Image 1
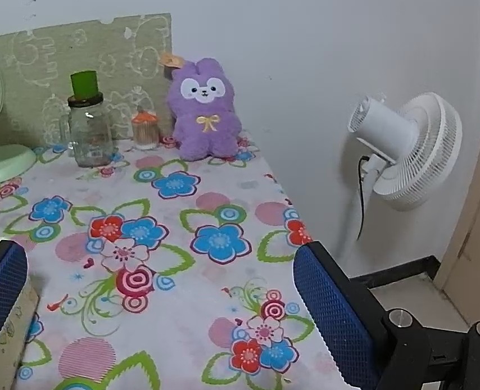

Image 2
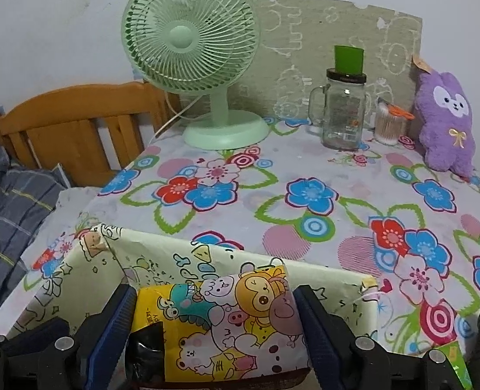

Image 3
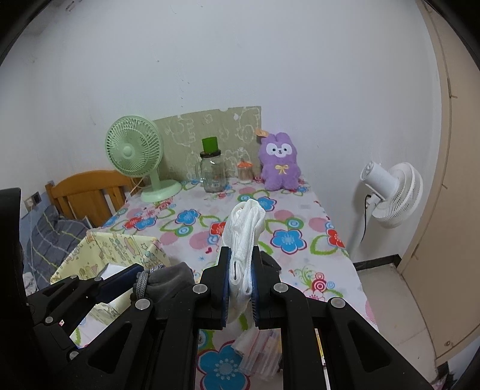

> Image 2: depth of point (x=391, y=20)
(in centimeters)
40.5
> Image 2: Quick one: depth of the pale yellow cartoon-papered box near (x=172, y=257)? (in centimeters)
16.4
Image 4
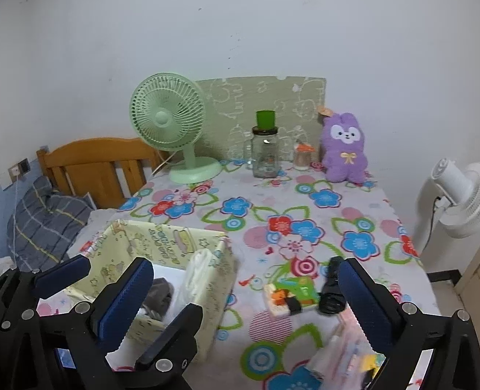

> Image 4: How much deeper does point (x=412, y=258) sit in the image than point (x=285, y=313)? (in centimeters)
6.0
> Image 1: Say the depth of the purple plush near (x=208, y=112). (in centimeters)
66.1
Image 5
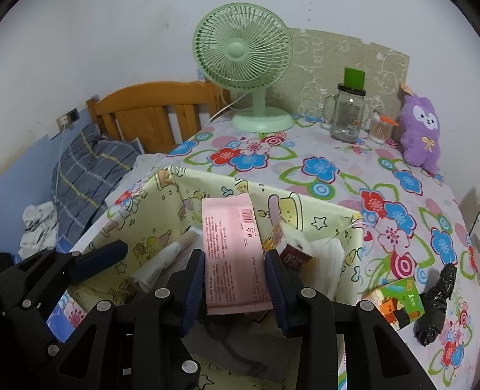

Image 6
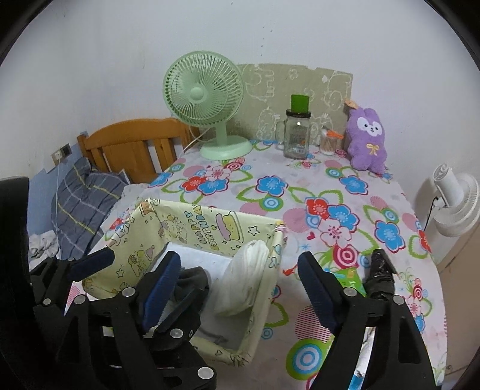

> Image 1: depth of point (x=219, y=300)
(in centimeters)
38.0
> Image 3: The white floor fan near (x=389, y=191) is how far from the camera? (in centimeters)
53.3
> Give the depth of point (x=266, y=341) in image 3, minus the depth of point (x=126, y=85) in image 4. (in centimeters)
-52.4
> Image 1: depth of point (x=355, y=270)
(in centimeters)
122.1
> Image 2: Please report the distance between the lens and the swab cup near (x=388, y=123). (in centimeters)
46.7
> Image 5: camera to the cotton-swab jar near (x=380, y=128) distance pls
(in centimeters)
41.5
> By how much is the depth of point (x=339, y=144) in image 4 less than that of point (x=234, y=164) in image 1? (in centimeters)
8.7
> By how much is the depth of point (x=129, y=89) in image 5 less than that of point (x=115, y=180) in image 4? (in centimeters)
20.7
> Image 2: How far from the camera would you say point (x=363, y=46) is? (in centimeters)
46.3
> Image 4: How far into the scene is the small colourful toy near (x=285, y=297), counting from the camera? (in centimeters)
28.3
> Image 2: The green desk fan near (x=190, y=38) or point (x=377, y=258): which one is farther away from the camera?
green desk fan near (x=190, y=38)
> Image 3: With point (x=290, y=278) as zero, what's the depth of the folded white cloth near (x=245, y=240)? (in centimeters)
-19.0
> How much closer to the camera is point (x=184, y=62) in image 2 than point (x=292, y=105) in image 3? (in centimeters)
24.6
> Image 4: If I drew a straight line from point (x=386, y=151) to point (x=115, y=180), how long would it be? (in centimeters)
111.2
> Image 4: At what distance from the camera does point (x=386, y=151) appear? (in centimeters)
65.2
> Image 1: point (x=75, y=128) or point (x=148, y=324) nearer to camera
point (x=148, y=324)
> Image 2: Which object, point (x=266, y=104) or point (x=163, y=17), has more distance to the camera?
point (x=266, y=104)
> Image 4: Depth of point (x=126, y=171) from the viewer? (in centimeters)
87.0
